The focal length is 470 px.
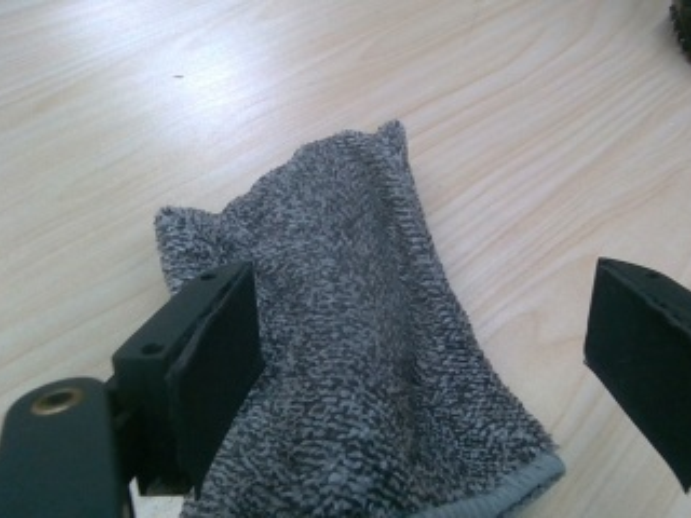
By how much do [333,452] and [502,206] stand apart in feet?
0.47

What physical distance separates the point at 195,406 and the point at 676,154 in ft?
0.81

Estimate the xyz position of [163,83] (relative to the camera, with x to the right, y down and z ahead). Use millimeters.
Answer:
(-93, -90, 243)

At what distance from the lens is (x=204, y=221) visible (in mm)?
165

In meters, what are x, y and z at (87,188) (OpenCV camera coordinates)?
(-0.109, -0.030, 0.205)

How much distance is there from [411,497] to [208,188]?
6.14 inches

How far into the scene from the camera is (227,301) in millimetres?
85

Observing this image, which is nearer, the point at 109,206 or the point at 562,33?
the point at 109,206

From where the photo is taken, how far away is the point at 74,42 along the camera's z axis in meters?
0.26

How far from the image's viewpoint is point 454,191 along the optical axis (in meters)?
0.20

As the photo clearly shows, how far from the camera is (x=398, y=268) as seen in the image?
0.14m

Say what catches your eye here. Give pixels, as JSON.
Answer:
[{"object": "grey towelling cloth", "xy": [353, 324]}]

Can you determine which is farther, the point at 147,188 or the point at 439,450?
the point at 147,188

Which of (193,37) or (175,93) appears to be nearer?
(175,93)

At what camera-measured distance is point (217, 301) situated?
8.3cm

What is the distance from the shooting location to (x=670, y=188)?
0.21 m

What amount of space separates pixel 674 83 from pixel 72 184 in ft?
1.03

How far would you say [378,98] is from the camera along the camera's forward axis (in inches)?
9.43
